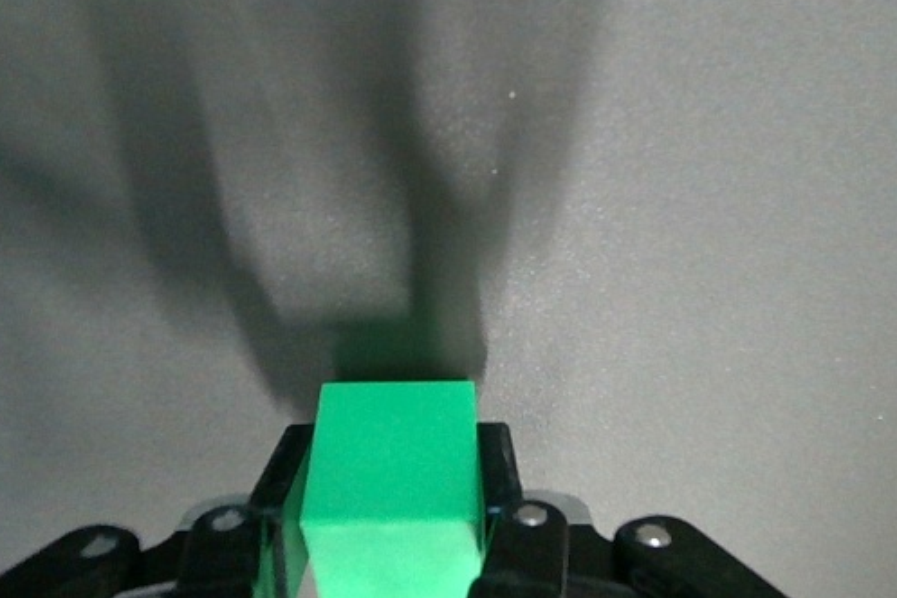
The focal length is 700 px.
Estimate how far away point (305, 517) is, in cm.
12.6
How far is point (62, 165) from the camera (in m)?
0.130
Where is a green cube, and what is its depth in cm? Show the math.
Pixel: (390, 519)
Edge pixels: (305, 497), (480, 494)
Size in the image = sqrt((480 - 305)**2 + (497 - 494)**2) = 175 px
Physical size ~ 3.3 cm
Depth = focal length * physical size / size in the image = 700 * 3.3 / 175 = 13.2 cm
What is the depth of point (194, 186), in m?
0.134
